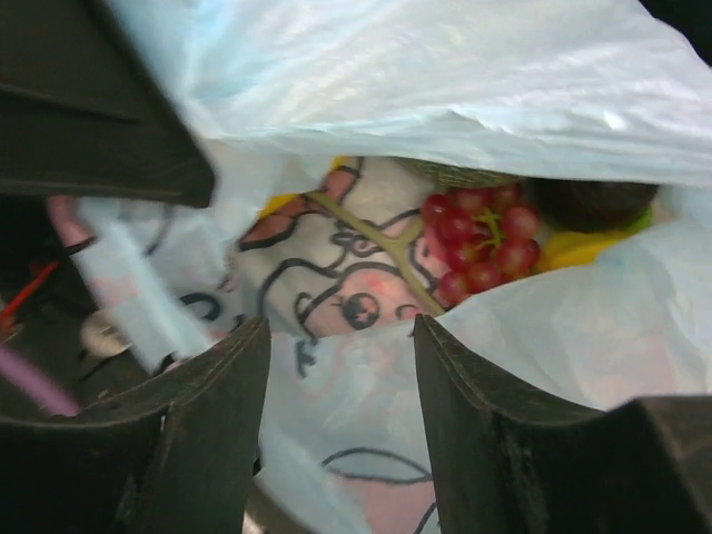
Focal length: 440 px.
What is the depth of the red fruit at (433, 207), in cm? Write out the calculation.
True span ≈ 1.9 cm
Edges: (422, 218), (446, 196)
Span in pixels = sqrt((446 - 422)^2 + (218 - 196)^2) = 33 px
Depth = focal length * true span / span in pixels = 440 * 1.9 / 33 = 25.3 cm
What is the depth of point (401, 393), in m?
0.24
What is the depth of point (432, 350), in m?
0.11
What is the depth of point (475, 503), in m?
0.07
